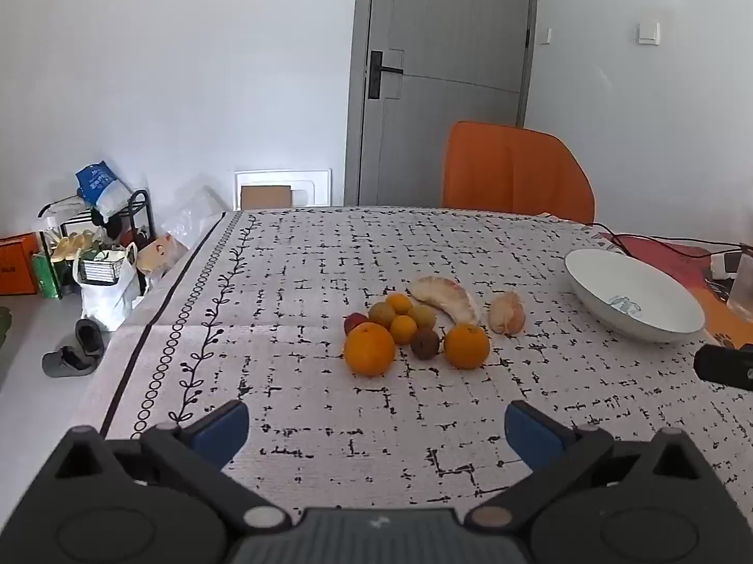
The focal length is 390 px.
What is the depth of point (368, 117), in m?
1.665
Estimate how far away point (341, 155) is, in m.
1.750
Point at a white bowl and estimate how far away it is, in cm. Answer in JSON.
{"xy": [627, 294], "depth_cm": 46.0}
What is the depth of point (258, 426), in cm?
25.2
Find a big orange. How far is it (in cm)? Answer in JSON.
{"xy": [369, 345], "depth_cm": 30.0}
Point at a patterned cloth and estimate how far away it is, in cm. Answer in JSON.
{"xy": [245, 319], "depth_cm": 35.9}
